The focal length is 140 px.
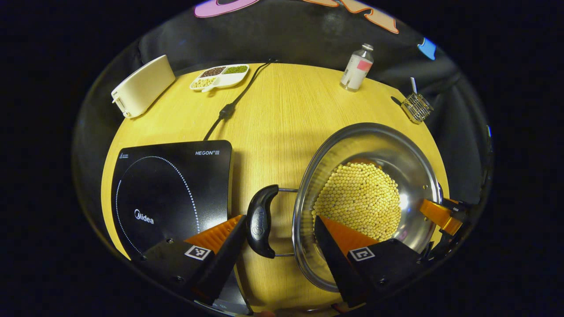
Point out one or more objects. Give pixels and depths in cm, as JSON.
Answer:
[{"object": "induction cooktop", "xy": [172, 189], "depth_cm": 12.7}, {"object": "wooden counter", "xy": [282, 114], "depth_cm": 24.9}]

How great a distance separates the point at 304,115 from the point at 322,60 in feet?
0.96

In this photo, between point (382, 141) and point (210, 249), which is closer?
point (210, 249)

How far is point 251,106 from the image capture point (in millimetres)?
254

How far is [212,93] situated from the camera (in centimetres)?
26.4

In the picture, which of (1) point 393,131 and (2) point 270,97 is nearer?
(1) point 393,131

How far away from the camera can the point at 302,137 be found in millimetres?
230

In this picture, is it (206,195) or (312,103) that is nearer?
(206,195)

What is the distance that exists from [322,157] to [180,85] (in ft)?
1.52

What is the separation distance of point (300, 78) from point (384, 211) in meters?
0.39

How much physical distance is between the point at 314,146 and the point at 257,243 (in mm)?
180

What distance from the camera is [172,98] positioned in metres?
0.26

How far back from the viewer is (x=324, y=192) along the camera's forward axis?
7.03 inches

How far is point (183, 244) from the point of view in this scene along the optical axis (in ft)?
0.20

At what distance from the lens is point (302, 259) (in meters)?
0.09

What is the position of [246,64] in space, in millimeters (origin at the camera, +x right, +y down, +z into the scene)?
(-102, -312, 309)

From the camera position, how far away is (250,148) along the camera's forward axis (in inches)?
8.45

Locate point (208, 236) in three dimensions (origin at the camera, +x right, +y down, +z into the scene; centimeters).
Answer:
(-5.9, 7.0, 8.7)
